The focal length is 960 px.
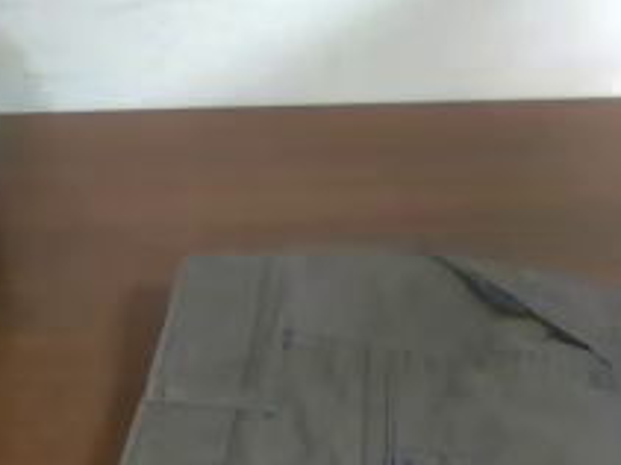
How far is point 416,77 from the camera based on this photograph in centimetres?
64.5

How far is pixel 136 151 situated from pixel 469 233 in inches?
7.75

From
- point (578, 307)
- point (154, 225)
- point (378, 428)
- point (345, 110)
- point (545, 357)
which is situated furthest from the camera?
point (345, 110)

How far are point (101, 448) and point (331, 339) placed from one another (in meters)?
0.114

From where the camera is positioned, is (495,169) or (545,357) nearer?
(545,357)

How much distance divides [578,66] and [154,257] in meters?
0.347

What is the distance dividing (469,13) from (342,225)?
0.677 ft

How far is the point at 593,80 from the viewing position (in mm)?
671

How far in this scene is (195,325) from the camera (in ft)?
1.359

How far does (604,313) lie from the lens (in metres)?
0.449

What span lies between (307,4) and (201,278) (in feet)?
0.772

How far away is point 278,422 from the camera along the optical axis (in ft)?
1.204

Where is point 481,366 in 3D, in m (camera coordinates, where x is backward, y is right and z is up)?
(-0.407, 0.069, -0.055)

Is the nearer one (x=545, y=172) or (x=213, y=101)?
(x=545, y=172)

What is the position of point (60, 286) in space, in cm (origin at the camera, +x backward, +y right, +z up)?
(-43.4, -11.7, -2.5)

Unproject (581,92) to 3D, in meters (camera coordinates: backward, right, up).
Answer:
(-0.673, 0.181, 0.095)

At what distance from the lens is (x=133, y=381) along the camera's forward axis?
381 mm

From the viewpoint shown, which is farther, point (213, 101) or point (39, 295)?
point (213, 101)

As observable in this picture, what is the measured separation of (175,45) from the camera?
603mm

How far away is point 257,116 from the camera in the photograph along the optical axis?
0.613 m

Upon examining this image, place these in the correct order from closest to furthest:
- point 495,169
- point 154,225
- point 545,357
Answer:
1. point 545,357
2. point 154,225
3. point 495,169

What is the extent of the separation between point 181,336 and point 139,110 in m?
0.242

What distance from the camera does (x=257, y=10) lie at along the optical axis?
601 millimetres
